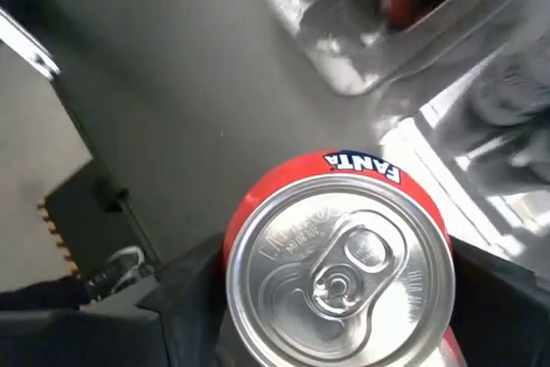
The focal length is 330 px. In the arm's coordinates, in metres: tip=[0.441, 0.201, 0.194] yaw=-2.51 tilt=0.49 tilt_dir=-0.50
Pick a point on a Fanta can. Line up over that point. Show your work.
Fanta can: pixel (338, 267)
Going straight down, the gripper lands at: (333, 241)
Offset right in the picture ≈ 0.004 m
Offset up in the picture ≈ -0.004 m
Picture right, in the arm's axes = (cos(yaw), sin(yaw)) = (cos(-2.51), sin(-2.51)) = (-0.807, -0.590)
Picture up, in the arm's axes = (-sin(yaw), cos(yaw)) = (0.590, -0.807)
Move = offset right × picture right + offset up × picture up = 0.004 × (-0.807, -0.590) + (-0.004) × (0.590, -0.807) = (-0.006, 0.001) m
New position = tip + move = (0.441, 0.201) + (-0.006, 0.001) = (0.435, 0.202) m
Distance to move = √((-0.006)² + 0.001²) = 0.006 m
Lined up already (within 0.02 m)? 0.006 < 0.02, so yes
